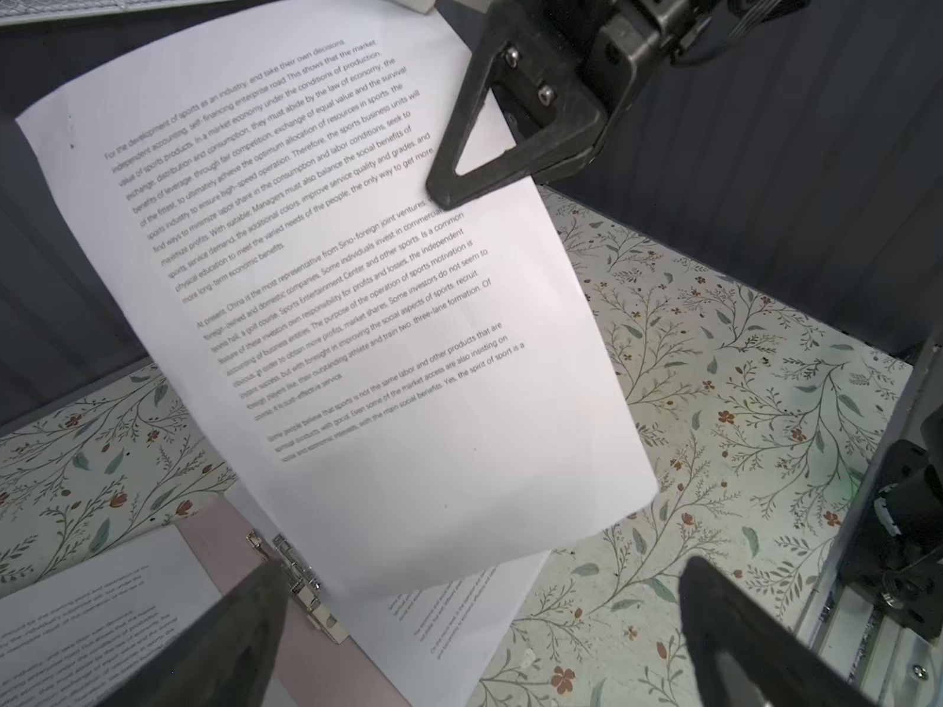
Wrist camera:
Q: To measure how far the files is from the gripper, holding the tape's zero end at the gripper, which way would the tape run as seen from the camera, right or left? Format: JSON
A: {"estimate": "left"}
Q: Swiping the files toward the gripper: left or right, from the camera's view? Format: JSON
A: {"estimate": "right"}
